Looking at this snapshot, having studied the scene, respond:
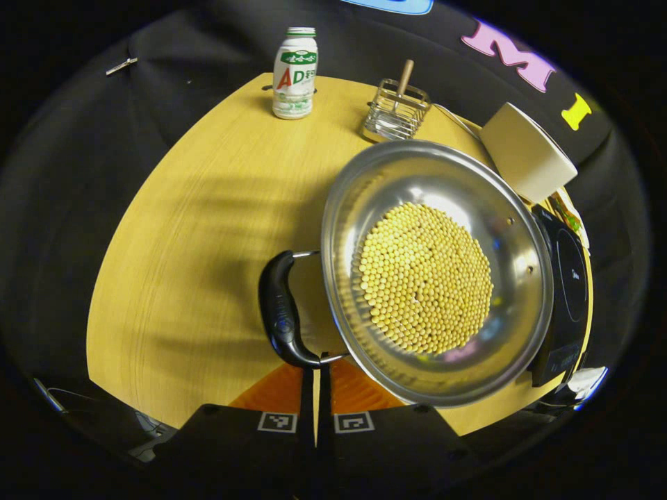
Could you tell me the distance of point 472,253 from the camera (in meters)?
0.244

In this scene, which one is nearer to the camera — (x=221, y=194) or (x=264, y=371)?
(x=264, y=371)

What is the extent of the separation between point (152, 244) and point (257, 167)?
0.517 ft

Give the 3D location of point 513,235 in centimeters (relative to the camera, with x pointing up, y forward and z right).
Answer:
(2.5, 23.0, 24.4)

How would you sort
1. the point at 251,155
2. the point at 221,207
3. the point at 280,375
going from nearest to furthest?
the point at 280,375
the point at 221,207
the point at 251,155

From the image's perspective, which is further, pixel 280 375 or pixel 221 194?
pixel 221 194

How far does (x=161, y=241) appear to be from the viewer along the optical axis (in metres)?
0.180

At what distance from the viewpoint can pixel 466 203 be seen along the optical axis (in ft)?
0.823

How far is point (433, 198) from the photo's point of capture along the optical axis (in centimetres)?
25.2

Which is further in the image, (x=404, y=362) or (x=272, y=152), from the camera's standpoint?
(x=272, y=152)

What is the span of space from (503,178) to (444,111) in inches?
11.41

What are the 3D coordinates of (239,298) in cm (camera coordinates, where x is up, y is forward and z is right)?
(-4.8, 18.1, -8.2)

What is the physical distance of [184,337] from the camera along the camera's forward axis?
0.504 ft

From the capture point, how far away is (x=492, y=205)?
0.777 ft

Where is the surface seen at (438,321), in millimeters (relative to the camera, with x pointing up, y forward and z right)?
(-81, 202, 108)

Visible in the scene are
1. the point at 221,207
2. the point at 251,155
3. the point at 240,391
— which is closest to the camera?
the point at 240,391

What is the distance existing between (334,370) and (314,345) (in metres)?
0.072

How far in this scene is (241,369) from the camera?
156 mm

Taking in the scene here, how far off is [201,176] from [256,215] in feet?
0.321

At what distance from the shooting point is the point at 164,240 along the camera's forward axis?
0.181 metres

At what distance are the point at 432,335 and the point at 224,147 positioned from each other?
354mm

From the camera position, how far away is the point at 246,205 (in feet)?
0.718

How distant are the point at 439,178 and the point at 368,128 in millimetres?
137
